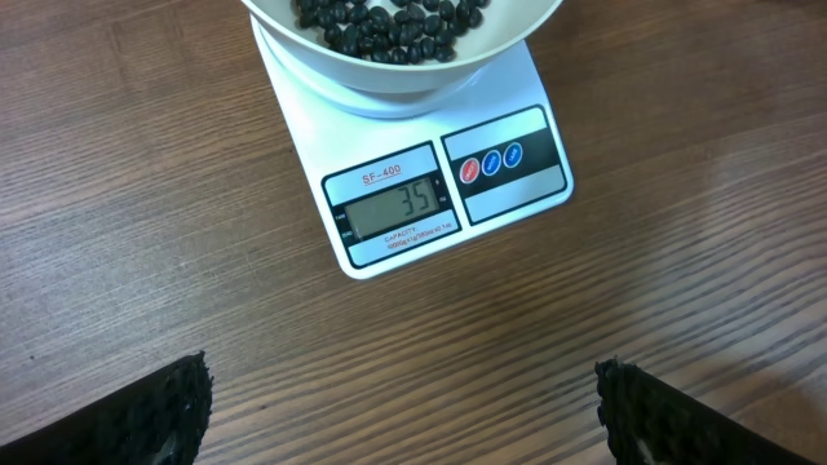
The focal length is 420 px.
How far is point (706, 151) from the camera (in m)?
0.293
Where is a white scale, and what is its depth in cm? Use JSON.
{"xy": [434, 165], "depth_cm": 24.3}
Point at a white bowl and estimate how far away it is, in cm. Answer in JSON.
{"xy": [377, 79], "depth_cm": 17.3}
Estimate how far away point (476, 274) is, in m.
0.263
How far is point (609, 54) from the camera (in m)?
0.288
